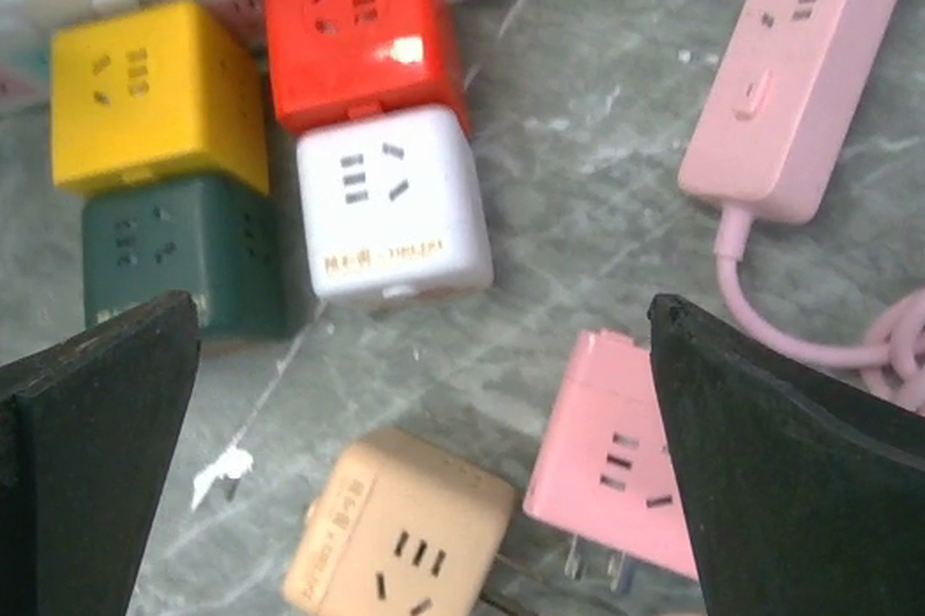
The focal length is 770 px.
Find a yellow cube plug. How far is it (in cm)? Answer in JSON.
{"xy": [157, 94], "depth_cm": 26.4}
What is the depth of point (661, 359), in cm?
14.1
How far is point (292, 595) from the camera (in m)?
0.24
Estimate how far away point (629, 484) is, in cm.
22.6
